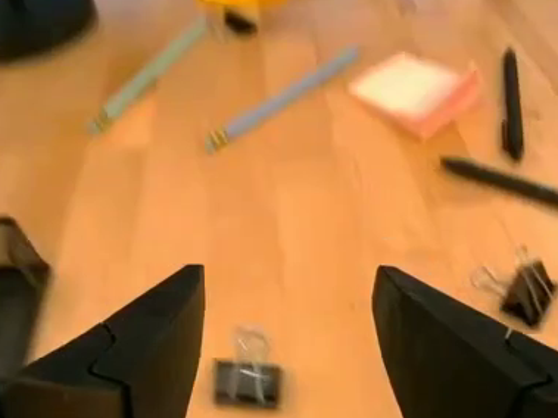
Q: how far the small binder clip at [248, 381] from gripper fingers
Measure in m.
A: 0.152 m
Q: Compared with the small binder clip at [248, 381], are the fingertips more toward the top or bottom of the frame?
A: top
